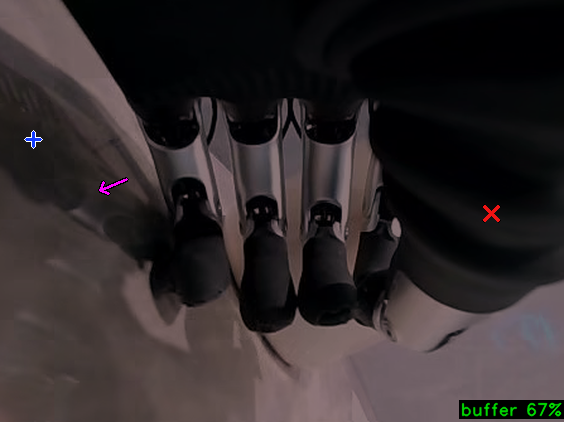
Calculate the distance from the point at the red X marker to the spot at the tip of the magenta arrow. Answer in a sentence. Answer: Between the point at the red X marker and the spot at the tip of the magenta arrow, the distance is 8.2 cm.
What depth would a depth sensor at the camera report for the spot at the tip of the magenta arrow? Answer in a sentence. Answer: Seen from the camera, the spot at the tip of the magenta arrow lies at a depth of 9.5 cm.
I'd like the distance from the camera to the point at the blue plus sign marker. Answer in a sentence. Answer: The z-distance from the camera to the point at the blue plus sign marker is 8.3 cm.
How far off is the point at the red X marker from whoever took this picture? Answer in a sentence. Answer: From the viewpoint of this photo, the point at the red X marker is 5.9 cm away.
